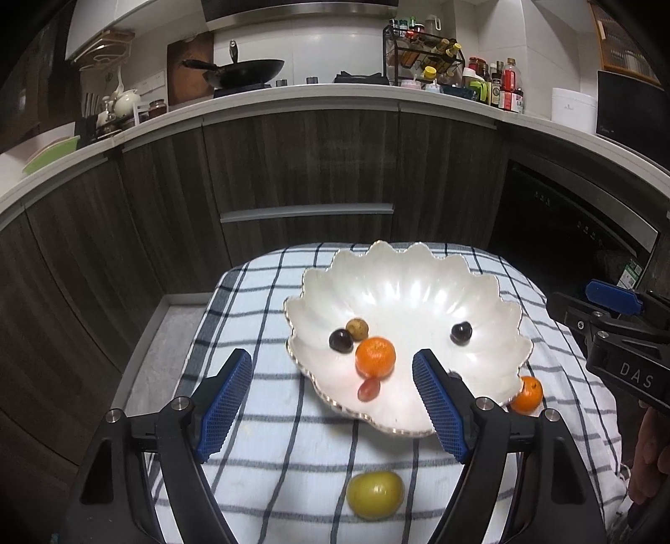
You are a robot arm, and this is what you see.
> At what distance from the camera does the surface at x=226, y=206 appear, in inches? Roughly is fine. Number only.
31
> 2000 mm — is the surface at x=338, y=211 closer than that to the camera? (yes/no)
yes
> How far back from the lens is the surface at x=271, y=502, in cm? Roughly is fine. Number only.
16
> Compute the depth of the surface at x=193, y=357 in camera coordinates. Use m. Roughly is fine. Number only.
0.29
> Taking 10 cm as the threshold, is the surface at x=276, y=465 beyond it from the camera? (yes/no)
yes
